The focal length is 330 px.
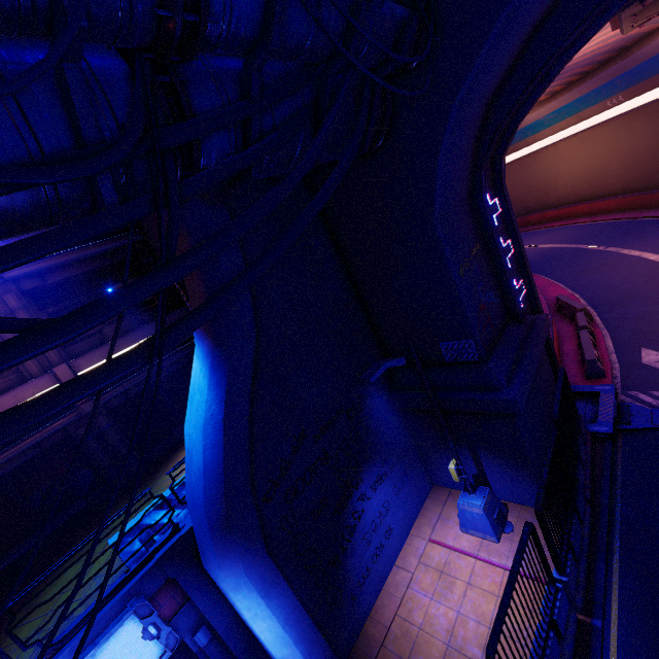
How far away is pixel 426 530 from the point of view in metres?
9.95

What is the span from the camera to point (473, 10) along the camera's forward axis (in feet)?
17.9

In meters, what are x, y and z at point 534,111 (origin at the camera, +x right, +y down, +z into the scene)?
(18.47, -19.58, 29.62)

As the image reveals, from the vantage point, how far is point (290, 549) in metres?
7.23

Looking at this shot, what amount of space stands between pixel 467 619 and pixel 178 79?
11.3 meters

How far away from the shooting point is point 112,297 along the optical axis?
2.57 m

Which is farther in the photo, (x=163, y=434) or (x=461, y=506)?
(x=163, y=434)

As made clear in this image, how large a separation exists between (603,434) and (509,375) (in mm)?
4705

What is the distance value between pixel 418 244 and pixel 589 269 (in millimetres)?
20486

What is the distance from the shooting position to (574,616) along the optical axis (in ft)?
21.7

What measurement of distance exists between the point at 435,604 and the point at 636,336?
44.6ft

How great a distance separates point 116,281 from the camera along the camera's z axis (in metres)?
12.7

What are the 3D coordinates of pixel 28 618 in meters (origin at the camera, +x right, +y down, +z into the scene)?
(-6.88, 6.60, 7.53)

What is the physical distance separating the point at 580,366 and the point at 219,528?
14.6 metres

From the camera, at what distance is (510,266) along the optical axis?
10.5m

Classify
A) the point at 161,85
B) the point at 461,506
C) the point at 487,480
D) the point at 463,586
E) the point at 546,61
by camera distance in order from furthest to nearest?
the point at 487,480
the point at 461,506
the point at 463,586
the point at 546,61
the point at 161,85

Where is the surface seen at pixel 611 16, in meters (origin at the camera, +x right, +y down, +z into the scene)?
(6.46, -7.17, 7.55)

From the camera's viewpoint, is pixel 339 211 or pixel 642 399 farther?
pixel 642 399

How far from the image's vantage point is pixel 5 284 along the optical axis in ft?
33.4

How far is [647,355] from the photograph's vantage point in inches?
500

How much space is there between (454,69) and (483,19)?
73 centimetres

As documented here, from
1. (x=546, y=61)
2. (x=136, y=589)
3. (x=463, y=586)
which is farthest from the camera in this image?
(x=463, y=586)

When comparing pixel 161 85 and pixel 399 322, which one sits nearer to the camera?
pixel 161 85
